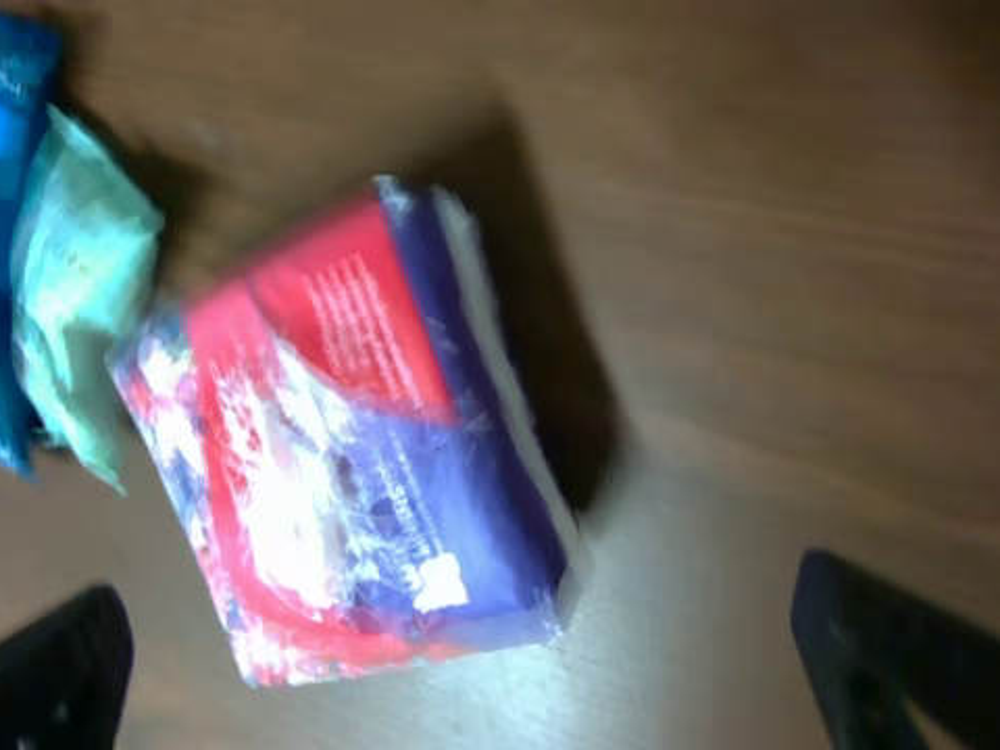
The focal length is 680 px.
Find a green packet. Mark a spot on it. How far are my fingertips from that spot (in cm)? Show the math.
Where the fingertips would meet: at (438, 620), depth ≈ 9.5 cm
Green packet: at (92, 221), depth ≈ 23.5 cm
Forward = object depth - fingertip depth = 23.5 - 9.5 = 14.0 cm
Right of the fingertips ≈ -12.1 cm
Down from the fingertips ≈ -8.7 cm
Straight-line distance = √(forward² + right² + down²) = √(14.0² + (-12.1)² + (-8.7)²) = 20.4 cm
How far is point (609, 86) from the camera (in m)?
0.204
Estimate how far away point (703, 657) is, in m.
0.238
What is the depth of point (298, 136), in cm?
23.9
